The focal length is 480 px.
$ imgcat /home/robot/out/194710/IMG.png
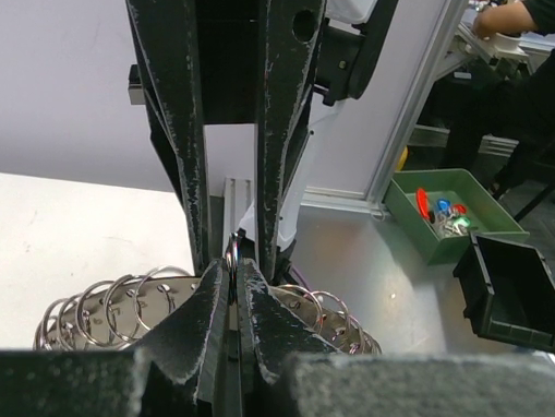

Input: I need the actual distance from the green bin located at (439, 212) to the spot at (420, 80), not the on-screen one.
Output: Around 11.1 in.
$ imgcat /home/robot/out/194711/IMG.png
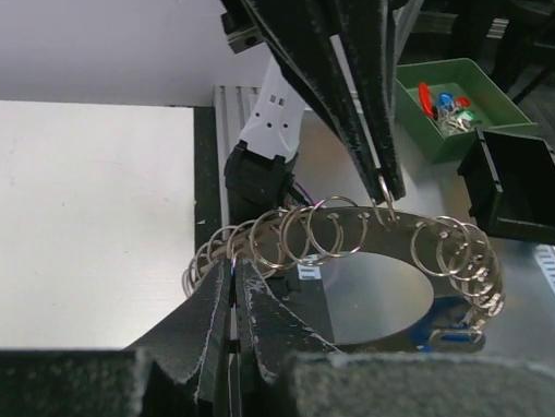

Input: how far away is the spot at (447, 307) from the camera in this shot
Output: Around 8.0 in.
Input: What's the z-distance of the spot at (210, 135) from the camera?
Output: Around 30.0 in.
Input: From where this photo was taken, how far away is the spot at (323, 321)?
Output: Around 23.2 in.
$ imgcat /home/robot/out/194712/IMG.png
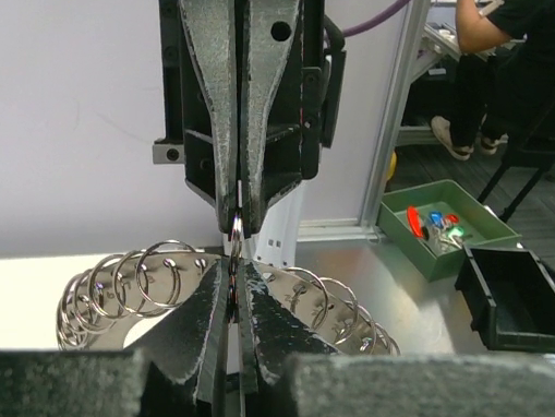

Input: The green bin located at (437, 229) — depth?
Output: Around 38.0 in.
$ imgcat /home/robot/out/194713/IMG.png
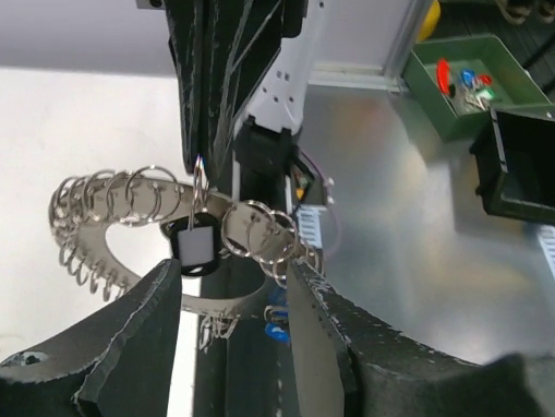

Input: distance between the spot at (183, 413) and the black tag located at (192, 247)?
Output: Around 15.4 in.
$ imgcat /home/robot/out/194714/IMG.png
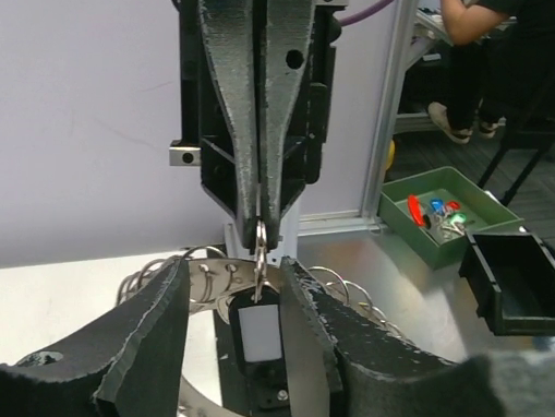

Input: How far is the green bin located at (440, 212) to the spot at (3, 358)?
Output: Around 32.5 in.
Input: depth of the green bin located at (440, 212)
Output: Around 38.5 in.
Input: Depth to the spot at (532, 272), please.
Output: Around 32.2 in.
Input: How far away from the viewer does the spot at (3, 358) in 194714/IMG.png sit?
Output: Around 26.6 in.
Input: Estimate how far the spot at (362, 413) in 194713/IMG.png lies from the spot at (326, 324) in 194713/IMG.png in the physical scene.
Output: Around 1.2 in.
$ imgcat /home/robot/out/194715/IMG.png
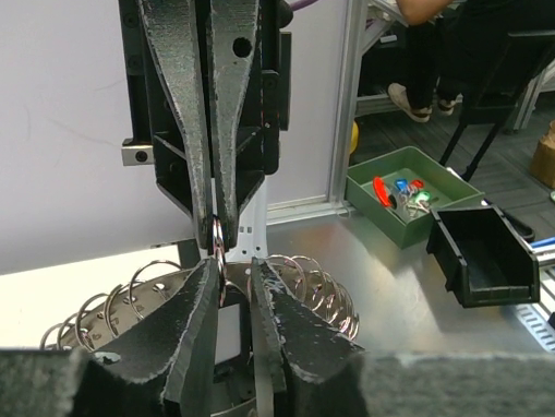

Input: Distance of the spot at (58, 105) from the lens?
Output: Around 28.3 in.
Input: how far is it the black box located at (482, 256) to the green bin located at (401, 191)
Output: Around 8.3 in.
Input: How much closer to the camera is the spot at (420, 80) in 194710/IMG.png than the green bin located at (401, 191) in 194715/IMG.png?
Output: 7.5 in.
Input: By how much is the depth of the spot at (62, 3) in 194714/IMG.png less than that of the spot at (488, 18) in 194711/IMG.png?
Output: 49.1 in.
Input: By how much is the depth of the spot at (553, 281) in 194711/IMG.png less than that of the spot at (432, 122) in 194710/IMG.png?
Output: 77.4 in.
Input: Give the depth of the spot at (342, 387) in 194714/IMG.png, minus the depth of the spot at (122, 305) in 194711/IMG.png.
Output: -19.0 in.
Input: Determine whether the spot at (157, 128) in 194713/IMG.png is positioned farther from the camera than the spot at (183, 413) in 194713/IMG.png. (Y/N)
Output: Y.
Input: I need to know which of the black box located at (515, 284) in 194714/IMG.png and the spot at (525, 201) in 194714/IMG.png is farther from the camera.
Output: The spot at (525, 201) in 194714/IMG.png.
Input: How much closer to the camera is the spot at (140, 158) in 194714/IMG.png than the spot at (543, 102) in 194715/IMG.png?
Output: 94.9 in.
